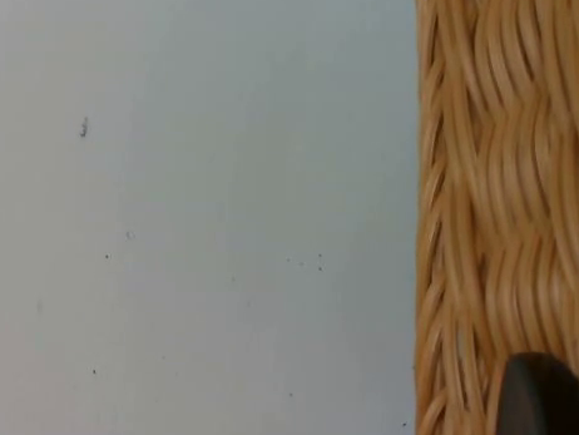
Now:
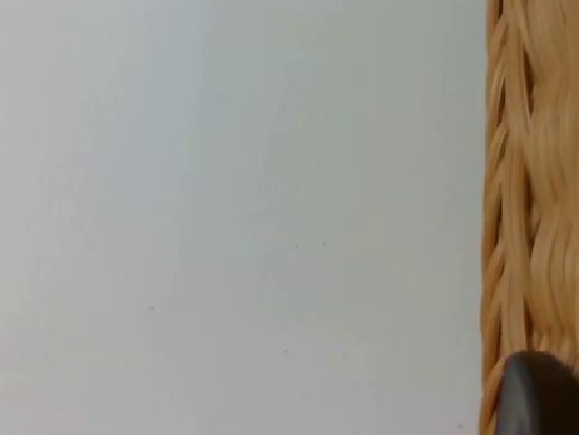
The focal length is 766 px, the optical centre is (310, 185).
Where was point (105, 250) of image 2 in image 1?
out of view
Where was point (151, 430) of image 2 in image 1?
out of view
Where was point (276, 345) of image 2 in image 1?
out of view
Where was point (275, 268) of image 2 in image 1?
out of view
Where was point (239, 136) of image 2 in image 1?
out of view
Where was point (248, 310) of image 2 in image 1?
out of view
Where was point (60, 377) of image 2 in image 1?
out of view
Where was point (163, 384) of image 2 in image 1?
out of view
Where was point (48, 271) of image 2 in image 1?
out of view
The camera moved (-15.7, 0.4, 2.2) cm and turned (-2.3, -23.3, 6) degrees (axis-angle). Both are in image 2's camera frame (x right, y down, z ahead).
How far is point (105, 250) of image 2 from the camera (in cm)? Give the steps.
Same point in image 1: out of view, so can't triangulate
Depth by eye ≈ 19.0 cm
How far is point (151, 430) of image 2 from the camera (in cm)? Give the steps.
Same point in image 1: out of view, so can't triangulate
Depth by eye ≈ 18.6 cm
